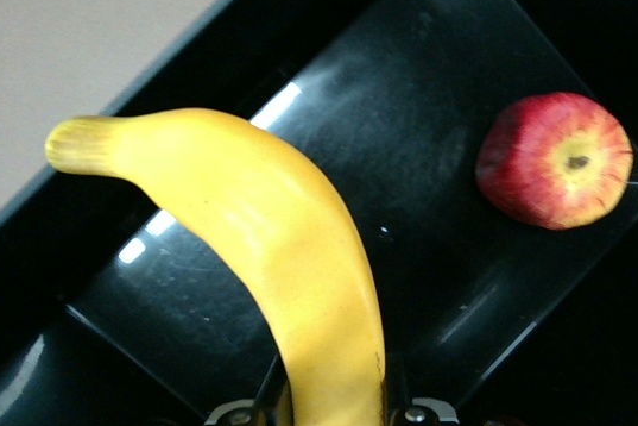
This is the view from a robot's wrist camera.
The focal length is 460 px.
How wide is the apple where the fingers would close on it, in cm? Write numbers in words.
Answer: Seven centimetres
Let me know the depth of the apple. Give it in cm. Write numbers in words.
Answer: Twenty-two centimetres
